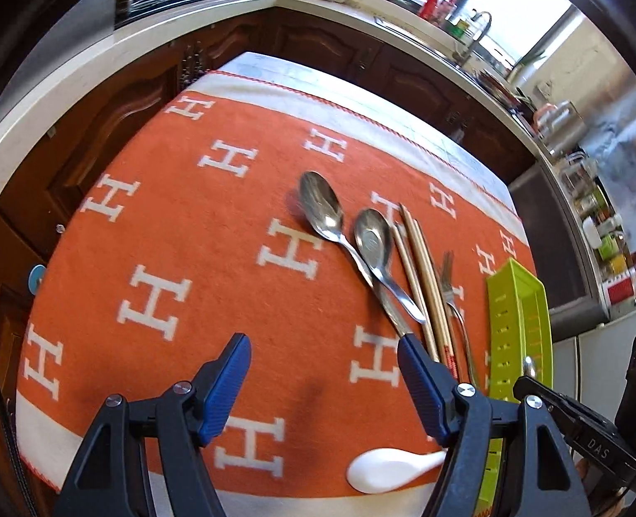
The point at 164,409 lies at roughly 5.9 cm from the camera.
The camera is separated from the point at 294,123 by 27.9 cm.
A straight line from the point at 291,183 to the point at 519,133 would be 96.8 cm long.
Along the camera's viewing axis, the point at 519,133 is 64.7 cm out.
